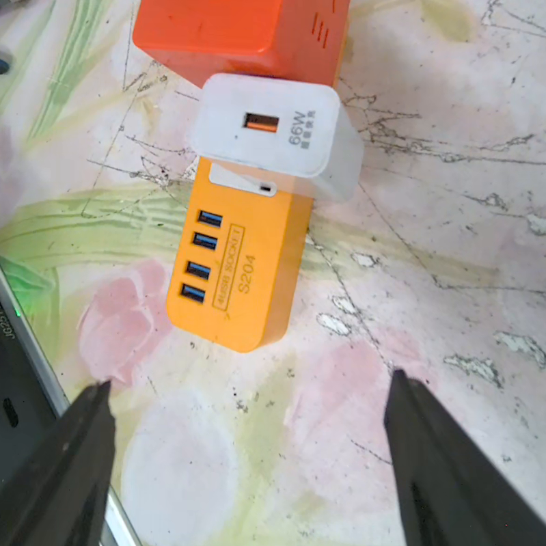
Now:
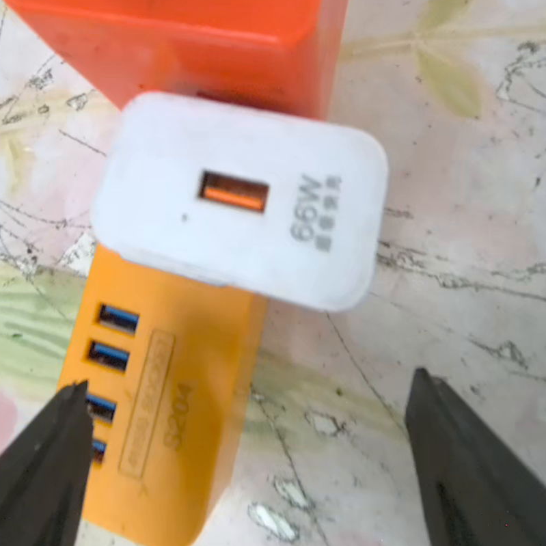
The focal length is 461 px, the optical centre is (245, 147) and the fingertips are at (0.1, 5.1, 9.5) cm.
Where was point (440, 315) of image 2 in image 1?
[443, 181]
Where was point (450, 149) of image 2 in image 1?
[448, 66]
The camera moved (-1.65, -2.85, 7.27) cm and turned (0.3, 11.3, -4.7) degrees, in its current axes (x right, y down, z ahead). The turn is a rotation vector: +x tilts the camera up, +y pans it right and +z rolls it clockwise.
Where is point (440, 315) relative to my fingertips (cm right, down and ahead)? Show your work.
Match in image 1: (443, 181)
Lens distortion: small
Without the rotation = (443, 181) rotated by (-0.3, -11.3, 4.7) degrees = (339, 193)
Shift in y = 193 - 315 = -122 px
Pixels from centre = 193 - 147 = 46 px
Depth = (focal length * move down - pixels from centre * move ahead) / shift = (461 * (-2.85) - 46 * 7.27) / (-122) = (-1313.85 - 334.42) / (-122) = -1648.27 / (-122) = 13.5 cm
Right of the camera ≈ 5.7 cm
Down from the camera ≈ 4.6 cm
Offset = (right, down, depth) - fingertips = (5.7, 4.6, 13.5) - (0.1, 5.1, 9.5) = (5.6, -0.5, 4.0) cm
Is that point where the fingertips would close? no
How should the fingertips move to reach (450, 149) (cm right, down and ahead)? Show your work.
Match in image 1: (448, 66)
Lens distortion: small
Without the rotation = (448, 66) rotated by (-0.3, -11.3, 4.7) degrees = (352, 86)
Shift in x = 352 - 450 = -98 px
Pixels from centre = 352 - 245 = 107 px
Depth = (focal length * move right - pixels from centre * move ahead) / shift = (461 * (-1.65) - 107 * 7.27) / (-98) = (-760.65 - 777.89) / (-98) = -1538.54 / (-98) = 15.7 cm
Right of the camera = (x - centre x) * depth / focal length = (450 - 245) * 15.7 / 461 = 7.0 cm
Down from the camera = (y - centre y) * depth / focal length = (149 - 147) * 15.7 / 461 = 0.1 cm
Offset = (right, down, depth) - fingertips = (7.0, 0.1, 15.7) - (0.1, 5.1, 9.5) = (6.9, -5.0, 6.2) cm
Is that point where the fingertips would close? no
